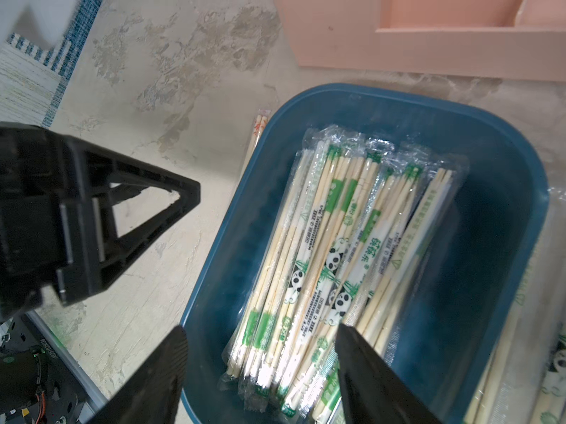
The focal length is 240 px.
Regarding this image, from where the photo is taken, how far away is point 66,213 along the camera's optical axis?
95mm

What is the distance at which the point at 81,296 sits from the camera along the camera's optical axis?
0.346 ft

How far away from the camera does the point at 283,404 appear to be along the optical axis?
0.632ft

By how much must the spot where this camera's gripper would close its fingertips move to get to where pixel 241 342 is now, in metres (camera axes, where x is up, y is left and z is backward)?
(-0.056, 0.029, -0.110)

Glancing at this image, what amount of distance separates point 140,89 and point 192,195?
1.012ft

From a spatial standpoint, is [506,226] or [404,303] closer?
[506,226]

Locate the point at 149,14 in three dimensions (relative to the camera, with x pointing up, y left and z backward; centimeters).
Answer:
(30.8, 22.3, -37.7)

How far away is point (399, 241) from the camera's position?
19.0cm

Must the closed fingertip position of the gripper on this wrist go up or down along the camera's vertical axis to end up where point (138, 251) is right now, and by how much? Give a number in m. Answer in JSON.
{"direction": "up", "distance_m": 0.030}

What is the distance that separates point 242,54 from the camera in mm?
295

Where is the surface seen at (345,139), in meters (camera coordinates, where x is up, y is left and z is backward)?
(0.059, -0.053, -0.212)

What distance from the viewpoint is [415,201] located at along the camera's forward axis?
0.19m

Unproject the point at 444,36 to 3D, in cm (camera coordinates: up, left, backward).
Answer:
(11.7, -11.4, -18.0)

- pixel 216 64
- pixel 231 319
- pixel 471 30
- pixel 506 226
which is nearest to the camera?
pixel 506 226

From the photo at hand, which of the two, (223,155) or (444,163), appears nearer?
(444,163)

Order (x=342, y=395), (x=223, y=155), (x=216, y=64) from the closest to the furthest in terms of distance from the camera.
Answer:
(x=342, y=395)
(x=223, y=155)
(x=216, y=64)

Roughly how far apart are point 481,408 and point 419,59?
0.24 m

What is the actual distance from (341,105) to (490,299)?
0.469 feet

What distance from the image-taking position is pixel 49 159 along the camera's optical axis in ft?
0.32

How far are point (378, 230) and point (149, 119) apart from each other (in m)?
0.33

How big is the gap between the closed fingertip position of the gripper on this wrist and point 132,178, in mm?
98

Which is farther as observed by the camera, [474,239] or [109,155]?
[474,239]

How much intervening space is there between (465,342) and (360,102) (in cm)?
15.0

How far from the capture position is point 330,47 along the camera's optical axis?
0.728 ft

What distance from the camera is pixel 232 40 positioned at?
305 mm

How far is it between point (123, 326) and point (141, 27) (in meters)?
0.43

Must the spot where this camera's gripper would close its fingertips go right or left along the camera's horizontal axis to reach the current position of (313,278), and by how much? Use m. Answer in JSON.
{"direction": "right", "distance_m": 0.033}
